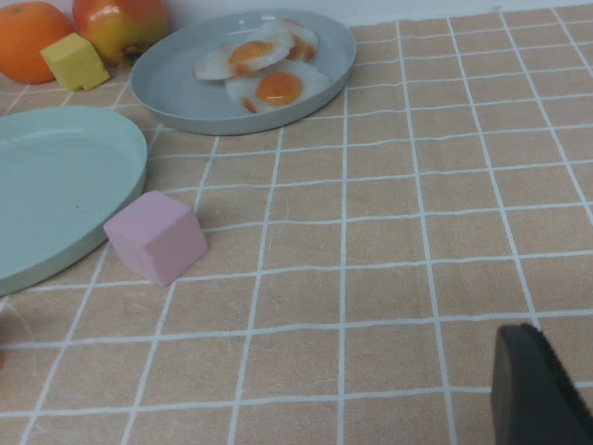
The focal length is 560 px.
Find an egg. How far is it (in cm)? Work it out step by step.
Pixel: (266, 90)
Edge pixels: (233, 100), (319, 71)
Size in the image = sqrt((319 - 233)**2 + (100 - 71)**2) = 91 px
True size ~ 7.3 cm
Distance = focal length * true size / size in the image = 560 * 7.3 / 91 = 44.9 cm
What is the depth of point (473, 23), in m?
0.522
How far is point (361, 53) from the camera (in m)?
0.499
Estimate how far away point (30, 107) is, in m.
0.486
